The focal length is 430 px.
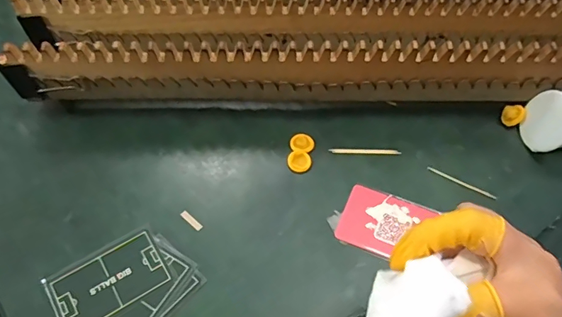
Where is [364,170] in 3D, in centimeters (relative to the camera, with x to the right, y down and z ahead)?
(7.5, 1.1, 37.9)

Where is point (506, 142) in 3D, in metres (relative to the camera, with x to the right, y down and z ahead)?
(0.211, -0.015, 0.396)

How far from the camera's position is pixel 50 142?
1.304 feet

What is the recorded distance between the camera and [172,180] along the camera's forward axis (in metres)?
0.375

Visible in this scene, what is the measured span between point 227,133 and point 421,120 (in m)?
0.181

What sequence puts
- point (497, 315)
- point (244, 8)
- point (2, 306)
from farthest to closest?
point (244, 8) → point (2, 306) → point (497, 315)

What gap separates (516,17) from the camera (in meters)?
0.387

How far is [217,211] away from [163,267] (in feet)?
0.202

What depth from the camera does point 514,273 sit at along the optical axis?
0.208m

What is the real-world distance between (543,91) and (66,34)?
1.414ft

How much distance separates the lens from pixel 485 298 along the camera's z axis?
0.200 meters

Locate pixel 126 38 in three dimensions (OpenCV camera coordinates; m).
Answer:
(-0.141, -0.108, 0.411)

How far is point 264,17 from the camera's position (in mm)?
394

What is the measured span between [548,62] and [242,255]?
298 mm

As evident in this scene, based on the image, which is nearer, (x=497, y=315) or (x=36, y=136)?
(x=497, y=315)

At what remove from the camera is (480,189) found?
367 millimetres

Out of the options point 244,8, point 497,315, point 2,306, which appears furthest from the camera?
point 244,8

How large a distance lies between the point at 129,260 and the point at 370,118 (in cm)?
24.6

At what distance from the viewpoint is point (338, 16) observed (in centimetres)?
39.2

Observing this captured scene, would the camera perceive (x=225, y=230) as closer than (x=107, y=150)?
Yes

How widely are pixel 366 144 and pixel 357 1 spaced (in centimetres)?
12.4

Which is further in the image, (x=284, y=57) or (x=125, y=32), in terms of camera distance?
(x=125, y=32)

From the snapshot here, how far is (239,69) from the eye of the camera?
1.212 ft
